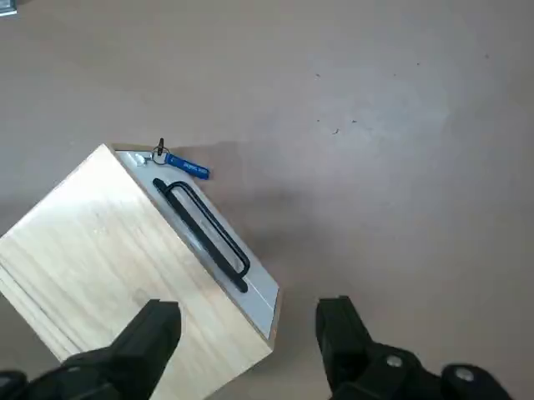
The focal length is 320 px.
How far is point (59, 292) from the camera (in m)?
0.436
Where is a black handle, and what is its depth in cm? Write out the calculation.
Location: (236, 277)
Endpoints: (197, 237), (218, 221)
Size in the image = √((218 − 197)² + (237 − 221)²) = 26 px
Physical size ≈ 3.8 cm
Depth = focal length × physical size / size in the image = 320 × 3.8 / 26 = 46.8 cm
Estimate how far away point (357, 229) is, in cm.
59.1
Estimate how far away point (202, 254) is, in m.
0.428
